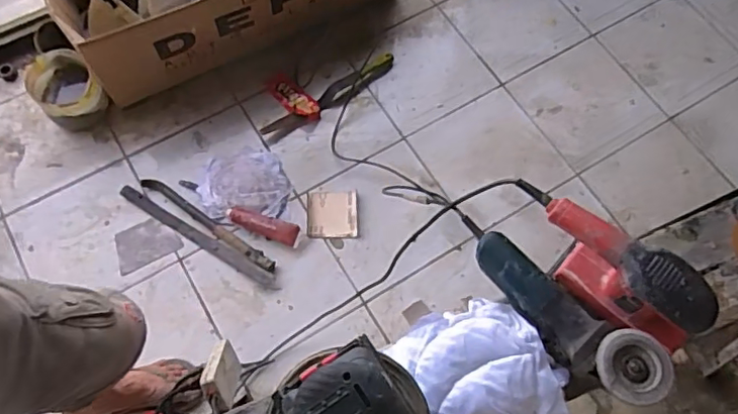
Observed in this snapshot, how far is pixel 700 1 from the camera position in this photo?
1666mm

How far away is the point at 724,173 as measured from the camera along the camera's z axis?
1.481 meters

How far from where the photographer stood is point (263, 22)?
4.832ft

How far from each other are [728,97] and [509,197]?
67.4 cm

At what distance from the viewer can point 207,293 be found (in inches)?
53.21

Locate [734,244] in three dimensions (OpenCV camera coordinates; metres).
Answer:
(0.556, 0.058, 0.897)

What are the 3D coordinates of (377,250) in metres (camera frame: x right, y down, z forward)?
(0.020, 0.104, 1.391)

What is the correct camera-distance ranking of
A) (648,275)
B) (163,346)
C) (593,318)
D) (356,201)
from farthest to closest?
(356,201), (163,346), (593,318), (648,275)

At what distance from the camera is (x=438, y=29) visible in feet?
5.419

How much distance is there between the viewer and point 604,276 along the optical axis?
80.6 centimetres

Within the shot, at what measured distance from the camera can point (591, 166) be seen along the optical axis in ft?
4.867

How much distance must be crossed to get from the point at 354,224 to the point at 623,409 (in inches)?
28.39

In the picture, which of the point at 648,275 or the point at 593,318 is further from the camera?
the point at 593,318

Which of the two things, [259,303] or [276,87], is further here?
[276,87]

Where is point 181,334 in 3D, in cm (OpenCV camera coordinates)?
(-41.6, 28.4, 130.9)

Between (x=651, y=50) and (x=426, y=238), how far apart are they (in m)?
0.831

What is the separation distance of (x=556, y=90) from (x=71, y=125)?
4.158ft

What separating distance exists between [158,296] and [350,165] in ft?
1.788

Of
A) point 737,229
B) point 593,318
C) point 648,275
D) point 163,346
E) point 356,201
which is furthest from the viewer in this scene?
point 356,201

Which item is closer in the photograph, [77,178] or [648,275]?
[648,275]

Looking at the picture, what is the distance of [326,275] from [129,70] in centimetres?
68.8

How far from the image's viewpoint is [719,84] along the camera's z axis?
1566mm

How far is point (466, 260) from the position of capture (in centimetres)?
135.9
